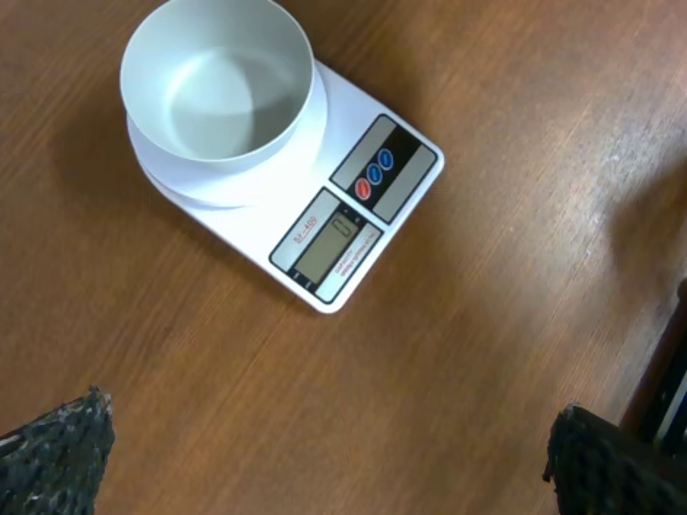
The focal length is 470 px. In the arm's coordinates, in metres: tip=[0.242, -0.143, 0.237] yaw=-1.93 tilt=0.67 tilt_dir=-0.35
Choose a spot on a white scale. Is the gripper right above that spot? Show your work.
White scale: pixel (310, 211)
Where the gripper would land: (339, 385)
Gap right in the image ≈ -0.021 m
Gap up in the image ≈ 0.121 m
Image right, in the arm's axes = (cos(yaw), sin(yaw)) = (cos(-1.93), sin(-1.93)) = (-0.352, -0.936)
Image up, in the arm's axes = (-sin(yaw), cos(yaw)) = (0.936, -0.352)
Move = gap right · image right + gap up · image up = -0.021 · (-0.352, -0.936) + 0.121 · (0.936, -0.352) = (0.121, -0.023) m
New position = tip + move = (0.242, -0.143) + (0.121, -0.023) = (0.363, -0.166) m
Length of the move = √(0.121² + (-0.023)²) = 0.123 m
Lined up (within 0.02 m)? 0.123 ≥ 0.02, so no
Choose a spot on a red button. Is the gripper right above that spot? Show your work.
Red button: pixel (361, 188)
Where the gripper would land: (339, 385)
Gap right in the image ≈ 0.016 m
Gap up in the image ≈ 0.140 m
Image right, in the arm's axes = (cos(yaw), sin(yaw)) = (cos(-1.93), sin(-1.93)) = (-0.352, -0.936)
Image up, in the arm's axes = (-sin(yaw), cos(yaw)) = (0.936, -0.352)
Move = gap right · image right + gap up · image up = 0.016 · (-0.352, -0.936) + 0.140 · (0.936, -0.352) = (0.125, -0.064) m
New position = tip + move = (0.242, -0.143) + (0.125, -0.064) = (0.367, -0.207) m
Length of the move = √(0.125² + (-0.064)²) = 0.140 m
Lined up (within 0.02 m)? 0.140 ≥ 0.02, so no
